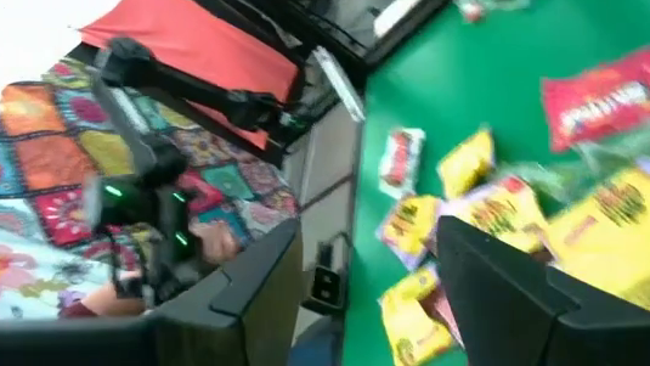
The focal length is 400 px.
Operator: Would a coin placed midway between the yellow packet at (464, 164) and the red packet at (599, 102) be on the left of the red packet at (599, 102) in the photo? Format: JSON
Robot: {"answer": "yes"}
Operator: In a mirrored copy of this image, which would be further right, the yellow packet at (464, 164) or the red packet at (599, 102)? Format: JSON
Robot: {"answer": "the yellow packet"}
Operator: Which has less clearance from the photo's bottom edge, the yellow packet at (464, 164) or the red packet at (599, 102)? Format: JSON
Robot: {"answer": "the yellow packet"}
